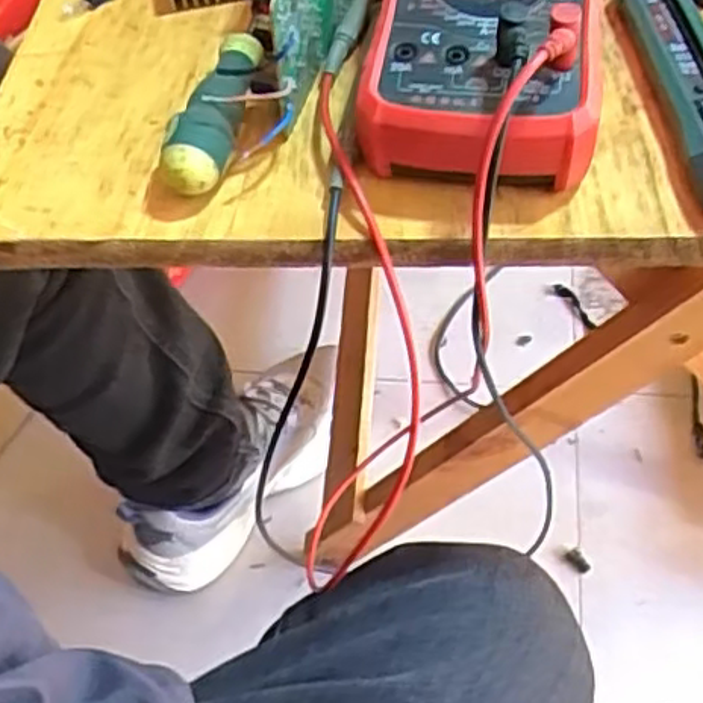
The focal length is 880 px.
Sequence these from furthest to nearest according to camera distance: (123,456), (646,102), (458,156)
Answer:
(123,456) > (646,102) > (458,156)

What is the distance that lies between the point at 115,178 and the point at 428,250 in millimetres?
127

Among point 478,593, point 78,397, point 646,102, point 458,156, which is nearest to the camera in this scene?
point 458,156

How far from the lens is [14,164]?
35.4cm

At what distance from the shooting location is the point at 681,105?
33.3 cm

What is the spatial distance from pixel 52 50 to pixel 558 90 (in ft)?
0.751

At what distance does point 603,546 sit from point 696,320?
382mm

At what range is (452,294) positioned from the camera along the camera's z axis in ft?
3.265

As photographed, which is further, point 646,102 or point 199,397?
point 199,397

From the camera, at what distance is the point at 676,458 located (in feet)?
2.785

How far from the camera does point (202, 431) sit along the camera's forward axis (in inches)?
28.18

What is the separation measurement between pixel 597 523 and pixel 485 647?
0.474 metres

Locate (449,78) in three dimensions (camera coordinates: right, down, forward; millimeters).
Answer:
(35, -99, 312)

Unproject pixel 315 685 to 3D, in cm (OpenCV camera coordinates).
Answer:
(-1.4, 13.7, 37.4)

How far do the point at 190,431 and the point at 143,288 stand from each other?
134 millimetres

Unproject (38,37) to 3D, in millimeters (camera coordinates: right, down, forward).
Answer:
(-141, -142, 399)

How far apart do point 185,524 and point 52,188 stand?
0.469 metres

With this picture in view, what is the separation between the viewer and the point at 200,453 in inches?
28.13

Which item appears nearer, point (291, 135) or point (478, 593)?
point (291, 135)

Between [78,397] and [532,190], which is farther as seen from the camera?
[78,397]

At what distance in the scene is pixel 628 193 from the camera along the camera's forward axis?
1.055 feet

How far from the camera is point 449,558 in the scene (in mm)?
431

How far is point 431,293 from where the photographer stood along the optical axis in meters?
0.996
